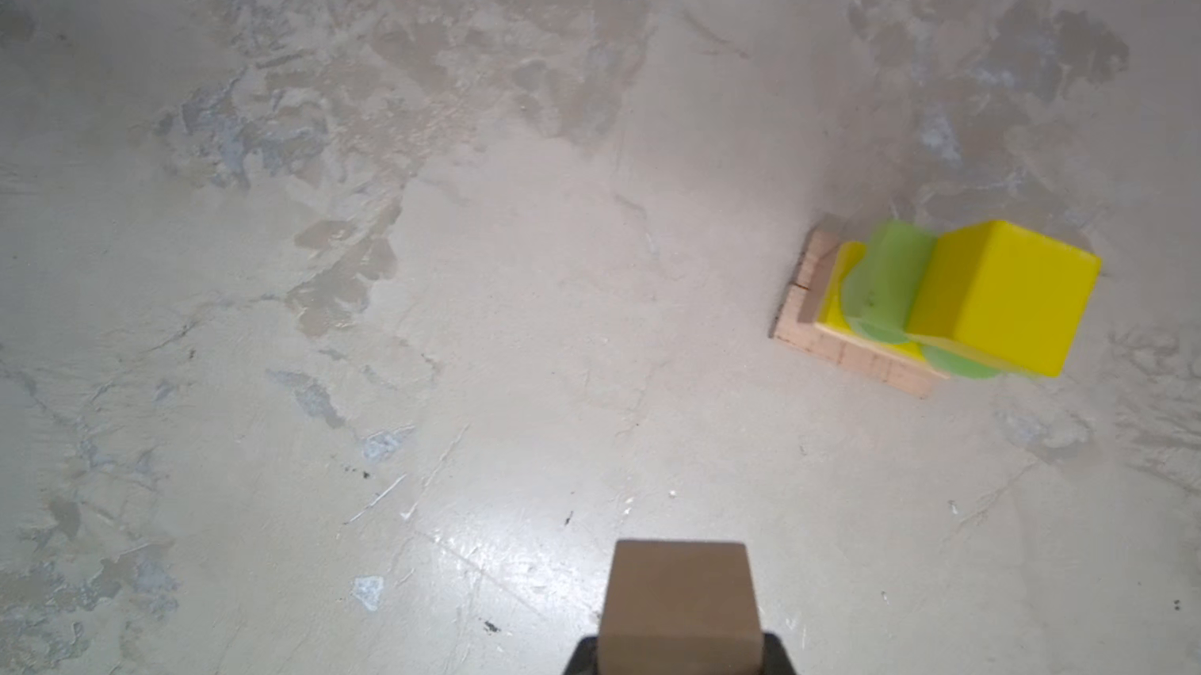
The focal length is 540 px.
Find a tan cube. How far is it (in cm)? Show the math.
Location: (681, 633)
Endpoints: (597, 653), (762, 657)
Size in pixels = sqrt((762 - 597)**2 + (657 - 653)**2) = 165 px
True size ~ 2.5 cm
Distance = focal length * true size / size in pixels = 540 * 2.5 / 165 = 8.2 cm
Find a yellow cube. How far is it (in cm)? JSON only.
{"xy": [1004, 290], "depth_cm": 13.3}
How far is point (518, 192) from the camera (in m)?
0.250
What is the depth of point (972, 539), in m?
0.264
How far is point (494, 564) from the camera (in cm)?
26.7
